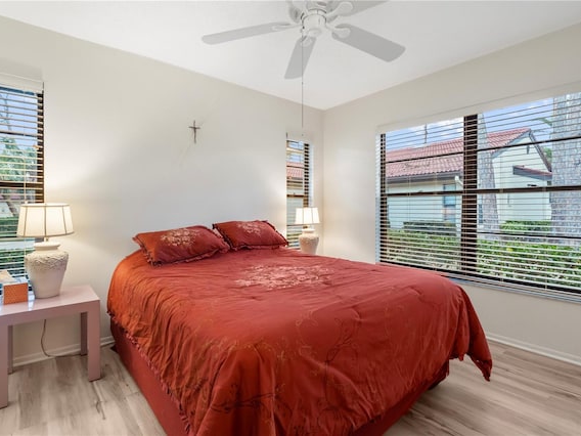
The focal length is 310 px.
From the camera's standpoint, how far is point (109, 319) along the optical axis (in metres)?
2.78

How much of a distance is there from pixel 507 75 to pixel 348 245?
8.16 ft

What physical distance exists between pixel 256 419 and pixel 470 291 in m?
2.83

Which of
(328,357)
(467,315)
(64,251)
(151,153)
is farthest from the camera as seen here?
(151,153)

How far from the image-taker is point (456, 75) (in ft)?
10.4

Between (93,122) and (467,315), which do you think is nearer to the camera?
(467,315)

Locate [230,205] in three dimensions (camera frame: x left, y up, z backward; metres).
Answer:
(0.69, 0.15, -3.58)

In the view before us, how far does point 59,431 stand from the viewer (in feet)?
5.38

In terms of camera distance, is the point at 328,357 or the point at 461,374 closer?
the point at 328,357

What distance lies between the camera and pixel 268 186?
3.93m

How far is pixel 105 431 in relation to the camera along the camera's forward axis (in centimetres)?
164

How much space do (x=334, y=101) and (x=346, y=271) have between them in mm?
2825

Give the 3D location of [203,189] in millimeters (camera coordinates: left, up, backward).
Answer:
(949, 305, -3361)

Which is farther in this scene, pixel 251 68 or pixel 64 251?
pixel 251 68

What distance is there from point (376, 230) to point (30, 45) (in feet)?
12.5

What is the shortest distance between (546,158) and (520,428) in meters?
2.10

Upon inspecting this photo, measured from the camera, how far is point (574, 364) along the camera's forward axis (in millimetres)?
2436

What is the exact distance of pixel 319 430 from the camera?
3.79 ft

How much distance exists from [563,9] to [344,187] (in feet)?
8.57

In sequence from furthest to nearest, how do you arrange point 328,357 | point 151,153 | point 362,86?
point 362,86, point 151,153, point 328,357

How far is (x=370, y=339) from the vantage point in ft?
4.68

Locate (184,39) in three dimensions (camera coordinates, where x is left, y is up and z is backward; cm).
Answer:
(90, 152, -264)

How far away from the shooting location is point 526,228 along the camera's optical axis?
2772 millimetres
